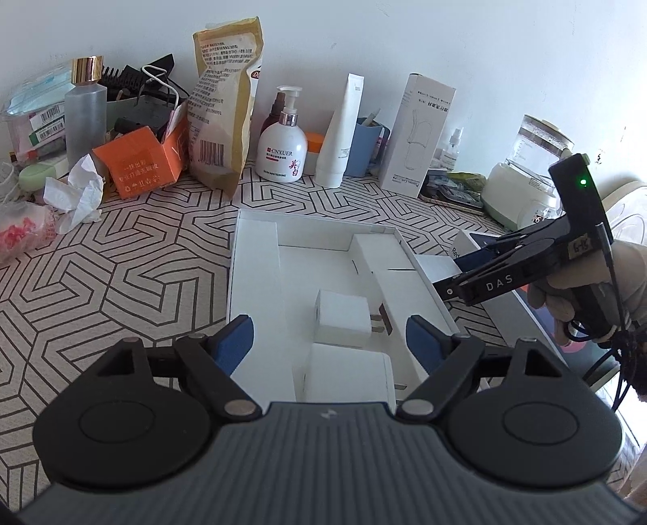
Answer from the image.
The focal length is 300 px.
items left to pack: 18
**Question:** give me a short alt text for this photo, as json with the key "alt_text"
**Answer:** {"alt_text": "a black robot gripper over an open white box with white plugs in it, on a patterned table with bottles and packets along the wall"}

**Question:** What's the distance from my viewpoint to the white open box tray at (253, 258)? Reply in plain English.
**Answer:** Along the camera's viewing axis, the white open box tray at (253, 258) is 24.2 cm out.

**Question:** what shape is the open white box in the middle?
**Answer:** it's a shallow rectangle with an open top.

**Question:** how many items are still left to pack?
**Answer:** there are 18 items left to pack.

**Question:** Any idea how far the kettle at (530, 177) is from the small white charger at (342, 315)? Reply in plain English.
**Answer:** The Euclidean distance from the kettle at (530, 177) to the small white charger at (342, 315) measures 50.2 cm.

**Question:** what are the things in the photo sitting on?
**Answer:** a table with a geometric line pattern

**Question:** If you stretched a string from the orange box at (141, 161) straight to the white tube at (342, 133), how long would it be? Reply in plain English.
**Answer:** In the real scene, the orange box at (141, 161) and the white tube at (342, 133) are separated by 27.8 cm, point to point.

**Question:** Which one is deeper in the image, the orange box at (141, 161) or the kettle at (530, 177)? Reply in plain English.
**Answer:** For the kettle at (530, 177) versus the orange box at (141, 161), the deeper object is the kettle.

